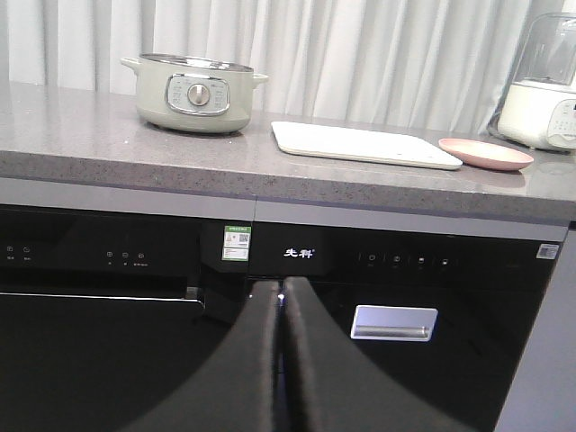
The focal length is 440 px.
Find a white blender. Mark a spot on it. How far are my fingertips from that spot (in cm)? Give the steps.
Where the fingertips would meet: pixel (279, 308), depth ≈ 12.0 cm
White blender: pixel (538, 110), depth ≈ 120.9 cm
Ahead = object depth − fingertip depth = 120.9 − 12.0 = 108.9 cm
Right of the fingertips ≈ 70.0 cm
Down from the fingertips ≈ -26.5 cm
Distance = √(ahead² + right² + down²) = √(108.9² + 70.0² + (-26.5)²) = 132.1 cm
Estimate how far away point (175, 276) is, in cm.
76.0
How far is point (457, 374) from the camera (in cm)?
91.4
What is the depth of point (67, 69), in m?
1.21
